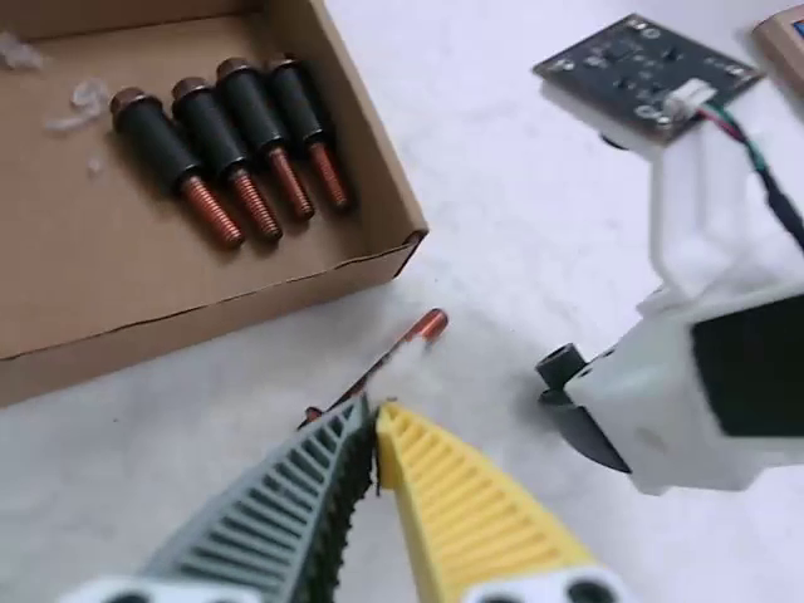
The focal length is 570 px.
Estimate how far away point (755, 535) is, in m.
0.24
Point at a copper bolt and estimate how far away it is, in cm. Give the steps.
Pixel: (194, 189)
Edge pixels: (186, 180), (236, 245)
Size in pixels = √((236 - 186)² + (245 - 180)²) = 82 px
Real size ≈ 3.5 cm
Distance from the camera = focal length · real size / size in pixels = 570 · 3.5 / 82 = 24.3 cm
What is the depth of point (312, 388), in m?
0.23
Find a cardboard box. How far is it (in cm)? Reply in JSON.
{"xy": [116, 282], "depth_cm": 23.4}
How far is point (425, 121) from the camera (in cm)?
29.5
